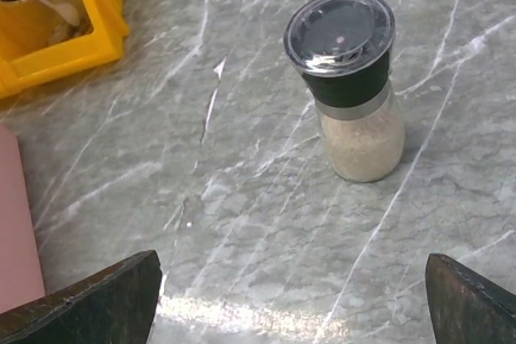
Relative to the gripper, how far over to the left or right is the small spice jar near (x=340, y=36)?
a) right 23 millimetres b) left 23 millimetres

a

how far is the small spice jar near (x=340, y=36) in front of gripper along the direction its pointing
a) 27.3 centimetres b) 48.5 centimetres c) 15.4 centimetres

c

